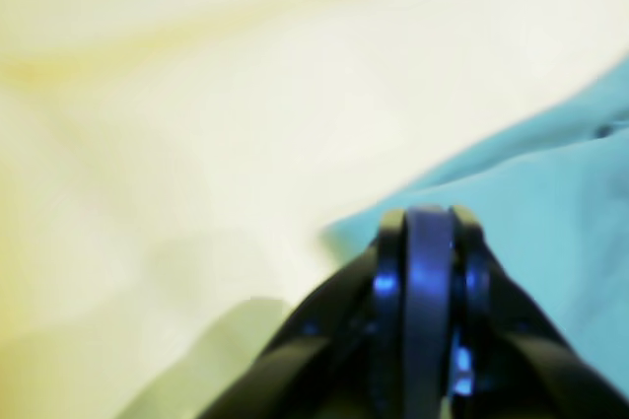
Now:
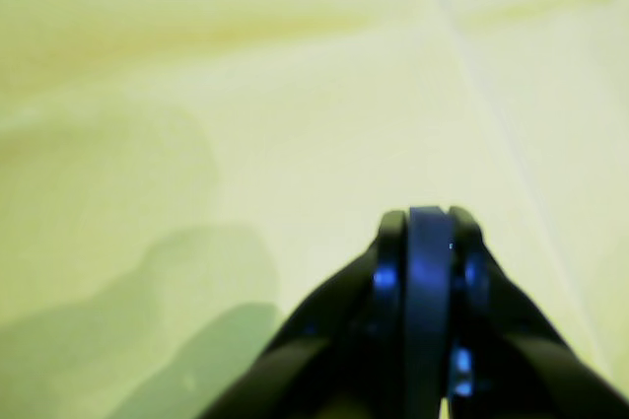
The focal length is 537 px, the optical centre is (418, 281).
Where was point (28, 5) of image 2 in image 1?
out of view
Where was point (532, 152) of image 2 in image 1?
[238, 261]
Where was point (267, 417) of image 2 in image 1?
on the gripper
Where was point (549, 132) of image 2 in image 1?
[272, 217]
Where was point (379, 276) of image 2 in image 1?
on the gripper
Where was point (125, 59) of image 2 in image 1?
out of view
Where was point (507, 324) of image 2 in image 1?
on the gripper
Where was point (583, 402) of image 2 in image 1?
on the gripper
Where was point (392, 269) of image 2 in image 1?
on the gripper
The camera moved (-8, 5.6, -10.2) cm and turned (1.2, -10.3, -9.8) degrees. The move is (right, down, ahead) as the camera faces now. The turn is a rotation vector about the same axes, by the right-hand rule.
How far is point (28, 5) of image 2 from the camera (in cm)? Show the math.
Match in image 1: out of view, so can't triangulate
Depth ≈ 15.5 cm
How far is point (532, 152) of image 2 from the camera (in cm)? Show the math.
Match in image 1: (238, 261)
Lens distortion: small
Corrected for the turn = (238, 261) rotated by (-1.2, 10.3, 9.8) degrees = (345, 252)
Shift in x = 345 - 532 = -187 px
Pixels from centre = 345 - 418 = -73 px
Depth = (focal length × move right - pixels from centre × move ahead) / shift = (537 × (-8) - (-73) × (-10.2)) / (-187) = (-4296 - 744.6) / (-187) = -5040.6 / (-187) = 27.0 cm
